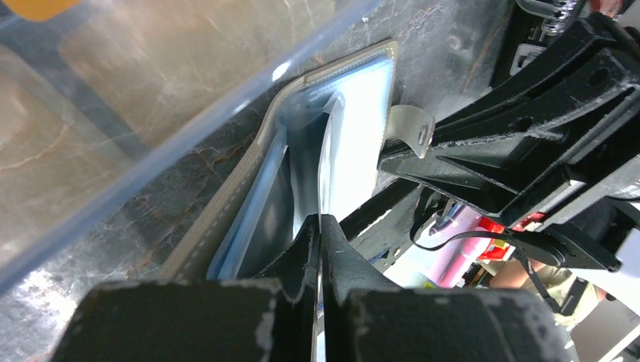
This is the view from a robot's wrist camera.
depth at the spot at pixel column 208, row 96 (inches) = 4.1
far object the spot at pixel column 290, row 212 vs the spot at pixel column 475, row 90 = spot at pixel column 475, row 90
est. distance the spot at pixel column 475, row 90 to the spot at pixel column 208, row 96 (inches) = 9.5
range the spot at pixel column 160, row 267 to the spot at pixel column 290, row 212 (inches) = 2.4
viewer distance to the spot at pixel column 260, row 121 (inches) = 4.9
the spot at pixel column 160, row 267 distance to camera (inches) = 4.9
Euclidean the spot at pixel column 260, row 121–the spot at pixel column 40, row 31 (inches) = 2.6
